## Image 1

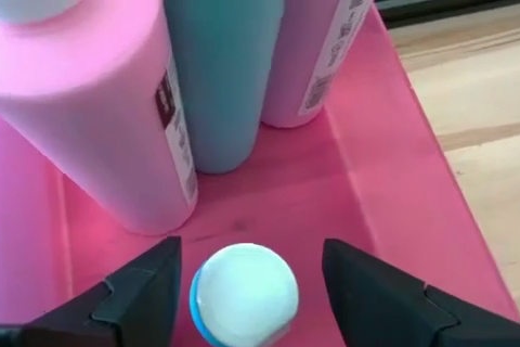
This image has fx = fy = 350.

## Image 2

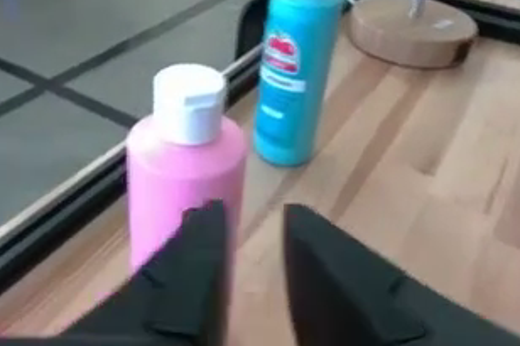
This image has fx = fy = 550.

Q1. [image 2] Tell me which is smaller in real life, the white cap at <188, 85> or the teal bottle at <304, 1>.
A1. the white cap

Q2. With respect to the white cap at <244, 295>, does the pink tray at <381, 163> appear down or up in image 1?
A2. up

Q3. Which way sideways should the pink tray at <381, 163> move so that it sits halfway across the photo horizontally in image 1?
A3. left

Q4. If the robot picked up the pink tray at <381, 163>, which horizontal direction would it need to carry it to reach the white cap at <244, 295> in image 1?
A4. left

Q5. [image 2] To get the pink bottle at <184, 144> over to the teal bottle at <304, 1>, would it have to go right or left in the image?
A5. right

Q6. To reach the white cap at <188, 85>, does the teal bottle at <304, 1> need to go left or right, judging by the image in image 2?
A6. left

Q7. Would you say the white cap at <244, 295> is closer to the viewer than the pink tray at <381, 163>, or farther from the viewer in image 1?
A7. closer

